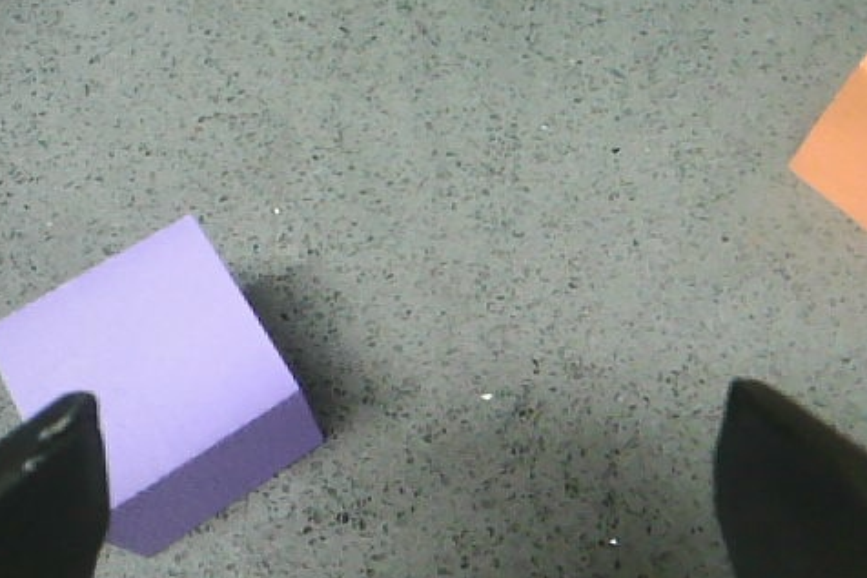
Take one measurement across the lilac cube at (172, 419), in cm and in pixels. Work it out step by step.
True span: about 7.9 cm
Edge pixels: (82, 273), (225, 506)
Span in the image = sqrt((225 - 82)^2 + (506 - 273)^2) = 273 px
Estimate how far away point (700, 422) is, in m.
0.278
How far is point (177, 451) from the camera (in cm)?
21.8
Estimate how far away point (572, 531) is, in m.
0.265
